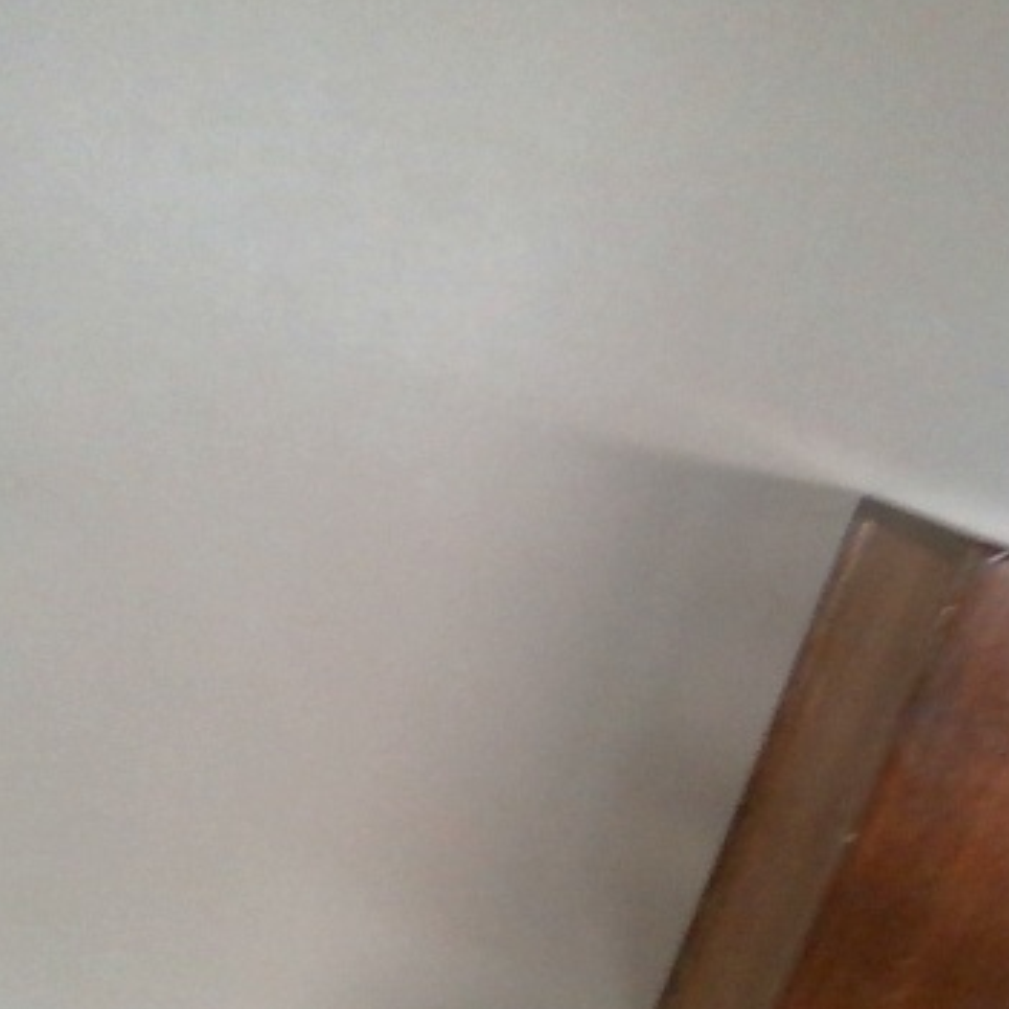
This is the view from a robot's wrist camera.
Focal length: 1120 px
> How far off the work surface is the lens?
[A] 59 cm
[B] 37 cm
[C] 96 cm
A
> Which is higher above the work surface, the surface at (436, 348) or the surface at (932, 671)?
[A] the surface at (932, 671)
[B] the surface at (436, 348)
A
